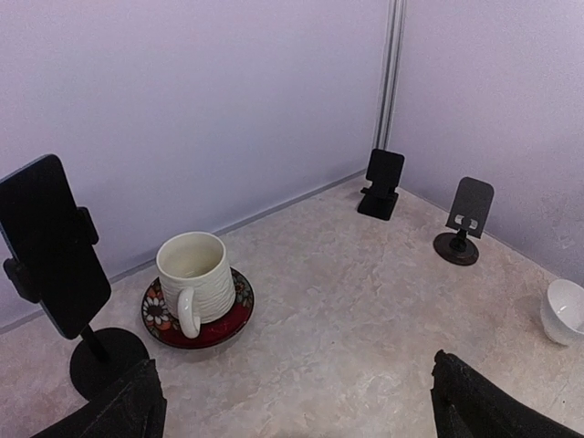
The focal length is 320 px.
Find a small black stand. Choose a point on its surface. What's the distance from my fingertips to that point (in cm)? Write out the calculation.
Where the fingertips would meet: pixel (296, 378), depth: about 9.4 cm
Small black stand: pixel (386, 164), depth: about 61.9 cm
Forward = object depth - fingertip depth = 61.9 - 9.4 = 52.5 cm
Right of the fingertips: about 18.5 cm
Down from the fingertips: about -16.0 cm
Total distance = sqrt(forward^2 + right^2 + down^2) = sqrt(52.5^2 + 18.5^2 + (-16.0)^2) = 57.9 cm
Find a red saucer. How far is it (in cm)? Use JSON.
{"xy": [162, 326], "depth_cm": 39.2}
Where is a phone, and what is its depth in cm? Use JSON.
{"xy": [46, 230], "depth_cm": 19.4}
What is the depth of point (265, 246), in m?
0.553
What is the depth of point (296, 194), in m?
0.714
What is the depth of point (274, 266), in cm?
51.5
